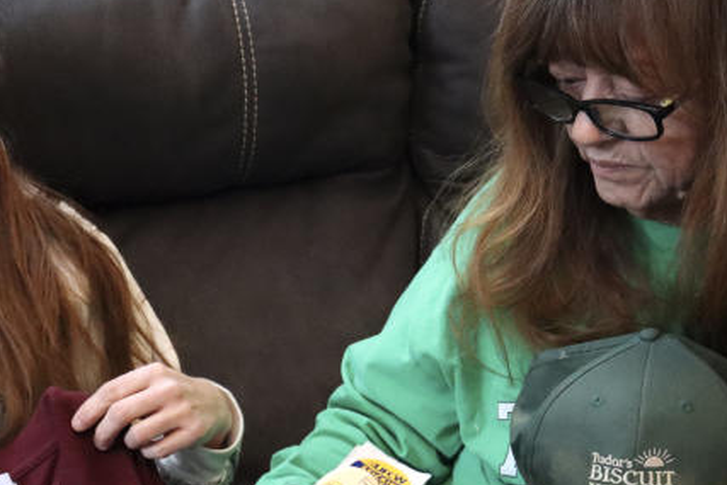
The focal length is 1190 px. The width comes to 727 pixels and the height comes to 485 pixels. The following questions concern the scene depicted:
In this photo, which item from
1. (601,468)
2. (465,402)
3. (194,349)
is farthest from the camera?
(194,349)

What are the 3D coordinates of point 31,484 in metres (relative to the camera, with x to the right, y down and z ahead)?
(-0.31, 0.23, 1.09)

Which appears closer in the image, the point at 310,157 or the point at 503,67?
the point at 503,67

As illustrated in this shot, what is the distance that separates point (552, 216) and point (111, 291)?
51 cm

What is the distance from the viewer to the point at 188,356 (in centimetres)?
165

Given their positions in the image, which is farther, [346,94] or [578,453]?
[346,94]

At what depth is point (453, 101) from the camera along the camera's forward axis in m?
1.85

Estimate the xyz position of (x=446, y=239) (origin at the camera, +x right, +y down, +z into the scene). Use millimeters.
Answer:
(86, -3, 1258)

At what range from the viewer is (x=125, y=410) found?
1.10 meters

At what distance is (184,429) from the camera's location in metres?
1.13

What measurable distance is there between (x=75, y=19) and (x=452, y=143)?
614mm

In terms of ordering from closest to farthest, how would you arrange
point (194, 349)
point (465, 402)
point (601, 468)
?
point (601, 468)
point (465, 402)
point (194, 349)

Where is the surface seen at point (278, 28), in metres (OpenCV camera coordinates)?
(-0.12, -0.30, 1.70)

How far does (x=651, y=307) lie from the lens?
45.0 inches

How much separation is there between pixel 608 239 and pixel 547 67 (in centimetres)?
18

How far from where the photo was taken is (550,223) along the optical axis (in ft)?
3.74

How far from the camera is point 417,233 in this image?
1892mm

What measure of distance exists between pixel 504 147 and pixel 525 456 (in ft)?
1.03

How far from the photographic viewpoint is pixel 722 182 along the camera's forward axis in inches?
40.8

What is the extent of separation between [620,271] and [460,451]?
0.84ft

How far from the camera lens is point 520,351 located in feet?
3.81

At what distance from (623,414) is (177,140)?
854 mm

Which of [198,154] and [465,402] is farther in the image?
[198,154]
